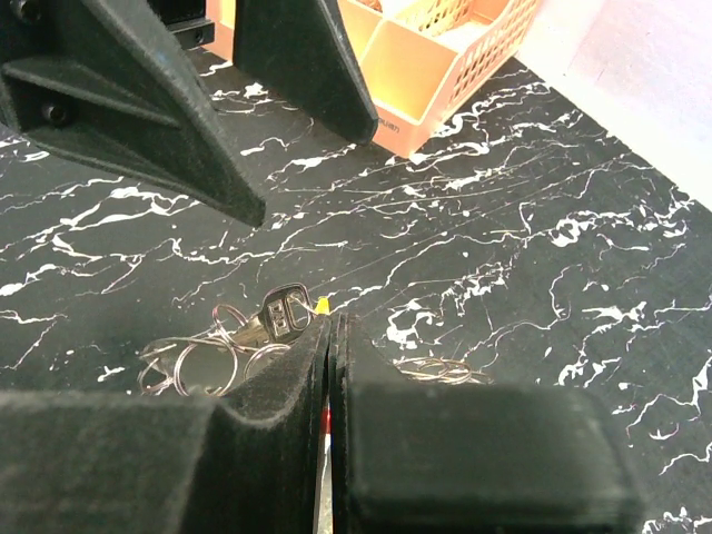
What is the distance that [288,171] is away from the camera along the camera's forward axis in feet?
1.327

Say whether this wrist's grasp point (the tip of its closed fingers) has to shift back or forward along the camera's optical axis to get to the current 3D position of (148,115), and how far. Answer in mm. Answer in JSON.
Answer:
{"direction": "back", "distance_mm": 26}

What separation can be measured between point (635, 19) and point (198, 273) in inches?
21.24

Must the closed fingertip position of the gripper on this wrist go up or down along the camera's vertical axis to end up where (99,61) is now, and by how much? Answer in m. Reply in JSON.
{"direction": "up", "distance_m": 0.076}

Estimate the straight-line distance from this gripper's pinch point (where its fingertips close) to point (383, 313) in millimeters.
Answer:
186

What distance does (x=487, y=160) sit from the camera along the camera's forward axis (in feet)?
1.486

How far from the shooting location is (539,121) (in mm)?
508

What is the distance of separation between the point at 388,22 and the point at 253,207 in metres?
0.362

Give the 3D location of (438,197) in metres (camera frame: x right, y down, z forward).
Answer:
(0.077, -0.069, 0.412)

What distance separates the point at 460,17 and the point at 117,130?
22.49 inches

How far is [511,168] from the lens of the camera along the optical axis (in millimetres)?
451

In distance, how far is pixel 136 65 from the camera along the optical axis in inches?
4.59

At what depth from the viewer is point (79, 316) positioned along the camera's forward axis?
297 mm

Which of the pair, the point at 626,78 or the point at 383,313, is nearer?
the point at 383,313

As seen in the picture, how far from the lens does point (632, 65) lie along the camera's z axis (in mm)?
502

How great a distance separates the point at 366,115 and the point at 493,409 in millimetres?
160

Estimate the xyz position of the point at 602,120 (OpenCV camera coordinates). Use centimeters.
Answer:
(29.9, -18.3, 52.8)

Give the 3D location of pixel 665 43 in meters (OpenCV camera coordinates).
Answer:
(0.335, -0.246, 0.469)

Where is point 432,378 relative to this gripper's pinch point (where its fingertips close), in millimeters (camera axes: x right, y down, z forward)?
(61, 58, 157)

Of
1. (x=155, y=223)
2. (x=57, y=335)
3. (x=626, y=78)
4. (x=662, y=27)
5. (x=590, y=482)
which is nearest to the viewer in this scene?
(x=590, y=482)

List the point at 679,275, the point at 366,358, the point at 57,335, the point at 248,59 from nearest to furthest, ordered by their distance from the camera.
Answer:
the point at 366,358 → the point at 248,59 → the point at 57,335 → the point at 679,275

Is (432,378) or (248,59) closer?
(248,59)

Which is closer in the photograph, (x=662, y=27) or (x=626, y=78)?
(x=662, y=27)

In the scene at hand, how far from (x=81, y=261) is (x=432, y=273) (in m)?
0.269

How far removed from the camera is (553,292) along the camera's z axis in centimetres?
36.7

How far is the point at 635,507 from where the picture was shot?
0.095ft
